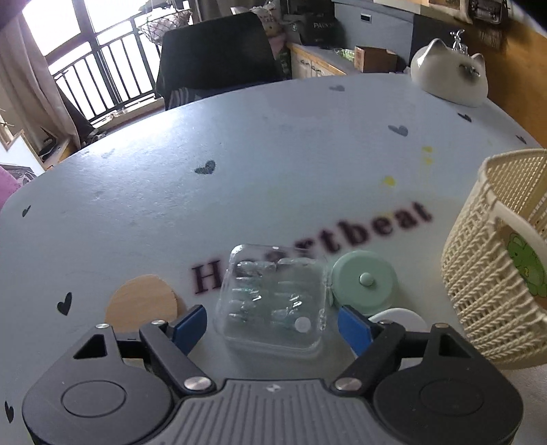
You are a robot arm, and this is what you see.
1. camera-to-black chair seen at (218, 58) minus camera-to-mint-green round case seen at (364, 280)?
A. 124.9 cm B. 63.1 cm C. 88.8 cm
B.
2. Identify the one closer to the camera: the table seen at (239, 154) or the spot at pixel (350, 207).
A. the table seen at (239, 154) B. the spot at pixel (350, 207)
B.
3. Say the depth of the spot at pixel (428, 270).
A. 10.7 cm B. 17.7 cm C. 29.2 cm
B.
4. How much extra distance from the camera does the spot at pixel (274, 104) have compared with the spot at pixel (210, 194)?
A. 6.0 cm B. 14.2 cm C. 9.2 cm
C.
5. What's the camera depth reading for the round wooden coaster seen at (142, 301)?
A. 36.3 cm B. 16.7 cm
B.
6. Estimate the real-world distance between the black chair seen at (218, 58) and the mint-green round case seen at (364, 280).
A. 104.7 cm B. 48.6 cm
A.
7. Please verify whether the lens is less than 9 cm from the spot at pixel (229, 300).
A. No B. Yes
A.
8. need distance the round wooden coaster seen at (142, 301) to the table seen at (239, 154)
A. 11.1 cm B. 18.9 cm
B.
